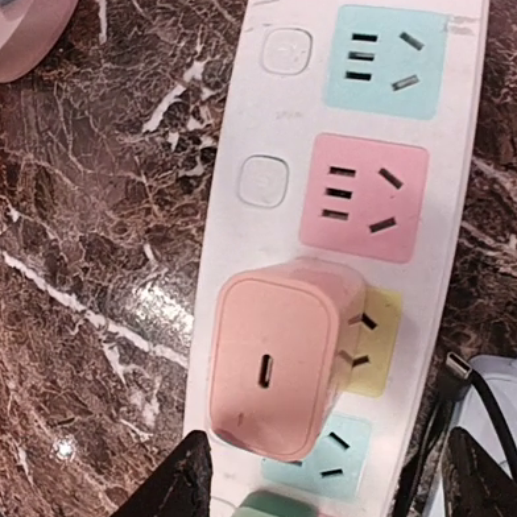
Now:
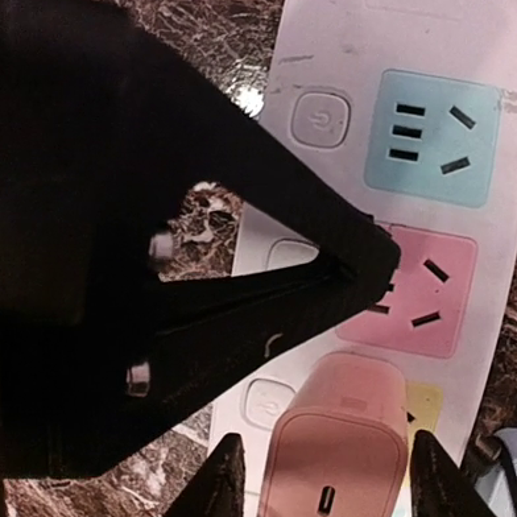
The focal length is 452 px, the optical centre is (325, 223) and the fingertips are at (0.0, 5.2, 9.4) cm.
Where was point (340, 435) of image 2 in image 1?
[276, 299]
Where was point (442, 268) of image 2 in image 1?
[396, 176]
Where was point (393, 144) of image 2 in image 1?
[349, 67]
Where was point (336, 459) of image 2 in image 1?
[273, 323]
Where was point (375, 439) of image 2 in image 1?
[306, 302]
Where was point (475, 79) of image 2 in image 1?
[423, 8]
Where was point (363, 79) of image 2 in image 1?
[323, 15]
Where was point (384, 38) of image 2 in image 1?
out of view
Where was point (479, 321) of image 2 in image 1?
[434, 227]
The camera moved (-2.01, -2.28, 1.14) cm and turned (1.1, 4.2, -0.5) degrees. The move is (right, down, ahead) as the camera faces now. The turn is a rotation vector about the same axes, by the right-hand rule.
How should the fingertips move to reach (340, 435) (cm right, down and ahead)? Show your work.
Same point in image 1: (276, 299)
Lens distortion: too large to triangulate
Depth by eye ≈ 8.0 cm
Right of the camera ≈ 0.3 cm
Down from the camera ≈ 4.0 cm
From the fingertips = (right, down, depth) - fingertips = (0.3, 4.0, 8.0) - (0.0, 5.2, 9.4) = (0.3, -1.2, -1.4) cm
Between the fingers? maybe
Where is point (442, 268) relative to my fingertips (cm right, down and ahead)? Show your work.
Same point in image 1: (396, 176)
Lens distortion: small
With the camera's turn undone = (396, 176) rotated by (-1.1, -4.2, 0.5) degrees = (363, 186)
Parallax in y = 186 - 268 = -82 px
Pixels from centre = 186 - 223 = -37 px
Depth = (focal length × move down - pixels from centre × move ahead) / parallax = (452 × (-2.28) - (-37) × 1.14) / (-82) = (-1030.56 - (-42.18)) / (-82) = -988.38 / (-82) = 12.1 cm
Right of the camera = (x - centre x) × depth / focal length = (442 - 325) × 12.1 / 452 = 3.1 cm
Down from the camera = (y - centre y) × depth / focal length = (268 - 223) × 12.1 / 452 = 1.2 cm
From the fingertips = (right, down, depth) - fingertips = (3.1, 1.2, 12.1) - (0.0, 5.2, 9.4) = (3.1, -4.0, 2.7) cm
Between the fingers? no
